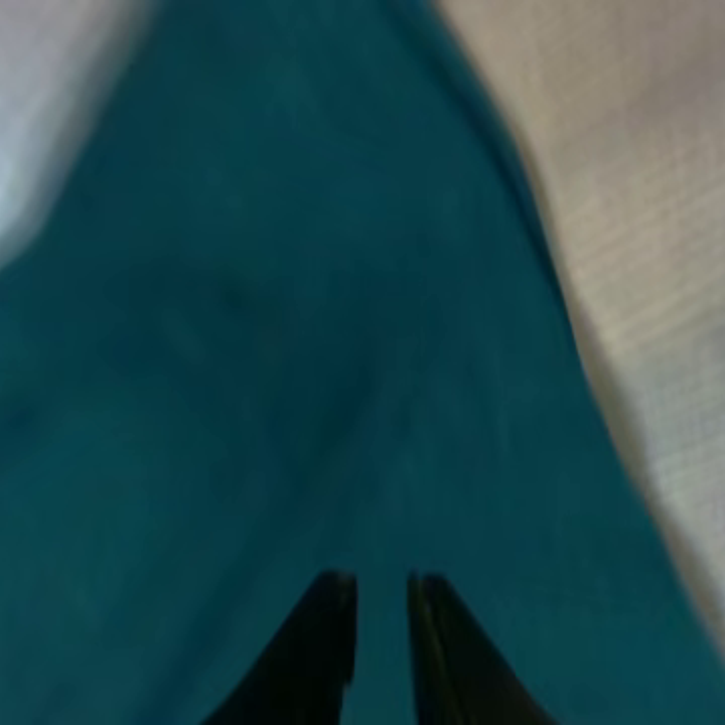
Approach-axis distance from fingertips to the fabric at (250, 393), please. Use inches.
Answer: 4.3 inches
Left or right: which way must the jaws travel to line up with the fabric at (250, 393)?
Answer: left
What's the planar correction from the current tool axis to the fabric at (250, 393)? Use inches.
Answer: 1.6 inches to the left, 0.9 inches down
